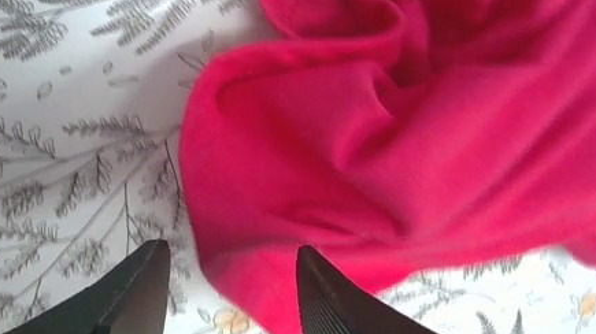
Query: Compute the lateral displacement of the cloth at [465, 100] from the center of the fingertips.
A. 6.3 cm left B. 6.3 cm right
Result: B.
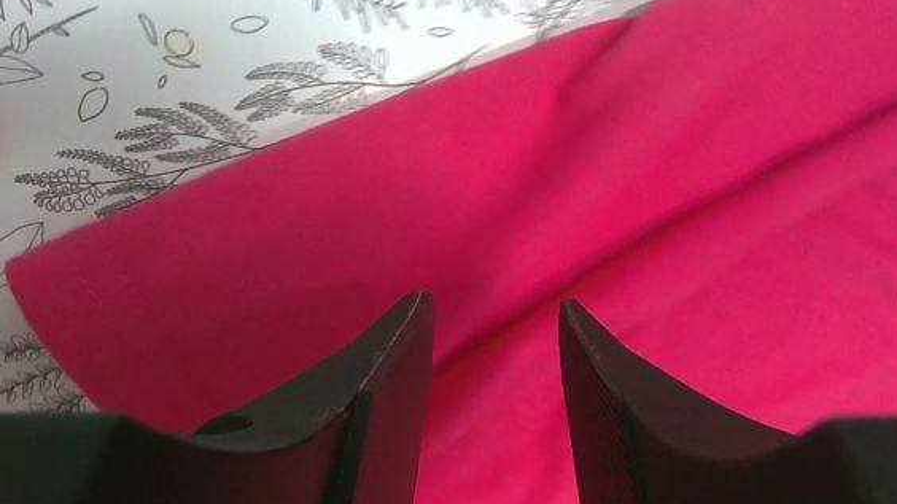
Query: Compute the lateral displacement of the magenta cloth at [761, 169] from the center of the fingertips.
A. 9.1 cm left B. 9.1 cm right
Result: B.
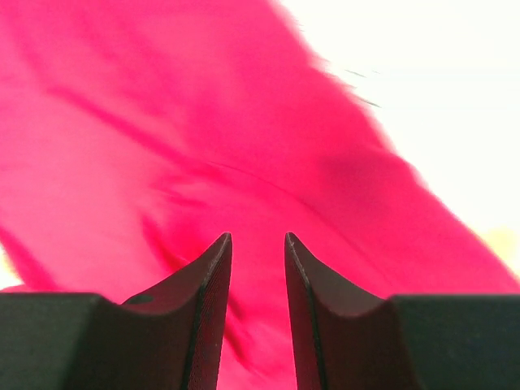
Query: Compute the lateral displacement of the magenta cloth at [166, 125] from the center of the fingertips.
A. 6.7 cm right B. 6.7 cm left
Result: B.
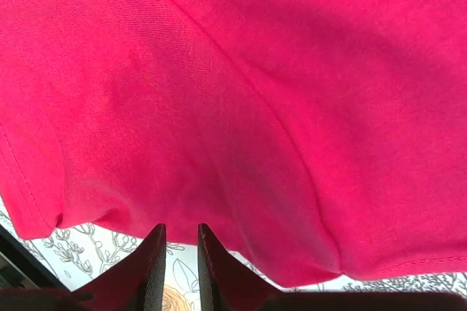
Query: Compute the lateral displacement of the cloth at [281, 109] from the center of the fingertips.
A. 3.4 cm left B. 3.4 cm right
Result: B.
